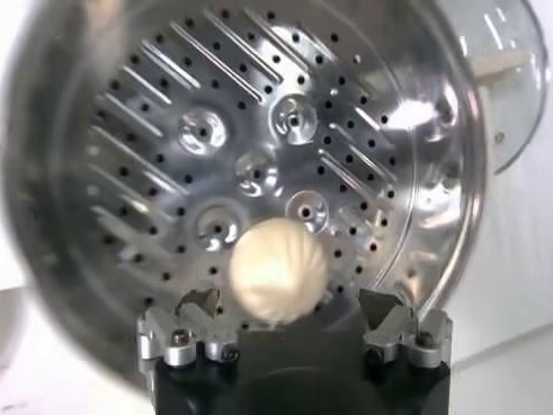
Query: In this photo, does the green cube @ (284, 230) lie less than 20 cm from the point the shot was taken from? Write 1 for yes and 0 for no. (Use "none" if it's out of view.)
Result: none
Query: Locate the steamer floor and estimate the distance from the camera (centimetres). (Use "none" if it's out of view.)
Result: (247, 147), 29.1 cm
